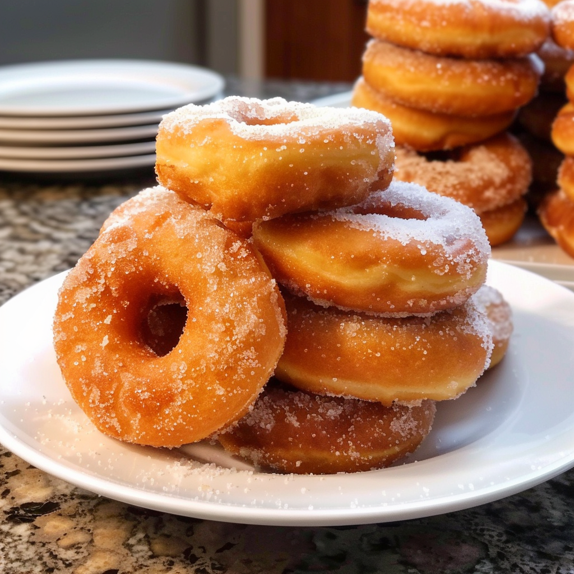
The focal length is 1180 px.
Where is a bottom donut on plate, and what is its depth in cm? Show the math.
Location: (326, 433)
Edges: (219, 434), (429, 431)
Apparent span = √((429 - 219)² + (434 - 431)²) = 210 px
Actual span ≈ 7.6 cm
Depth = focal length · actual span / apparent span = 1180 · 7.6 / 210 = 42.7 cm
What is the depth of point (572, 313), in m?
0.519
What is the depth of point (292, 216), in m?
0.429
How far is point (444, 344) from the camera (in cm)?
43.1
